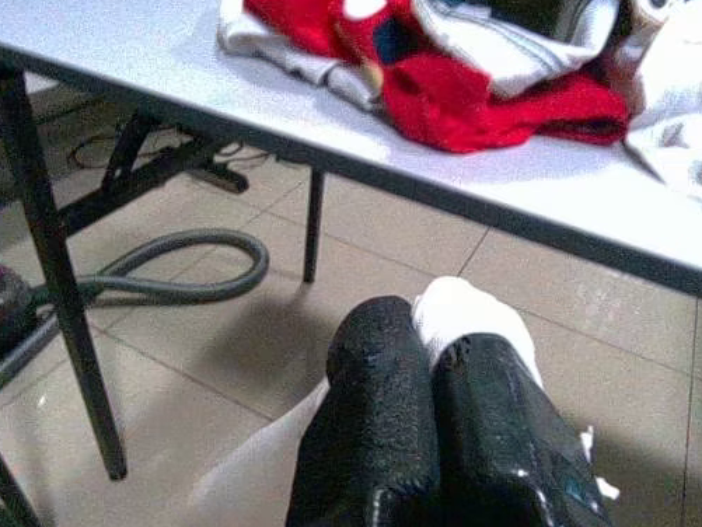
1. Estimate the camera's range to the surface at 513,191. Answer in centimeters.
30.2 cm.
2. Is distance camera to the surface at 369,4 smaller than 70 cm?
yep
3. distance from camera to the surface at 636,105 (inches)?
Depth: 13.4 in.
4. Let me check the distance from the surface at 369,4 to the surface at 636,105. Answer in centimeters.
Straight line: 17.2 cm.
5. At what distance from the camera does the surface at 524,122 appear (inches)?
Estimated at 13.2 in.
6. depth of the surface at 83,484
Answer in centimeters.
The depth is 87.2 cm.
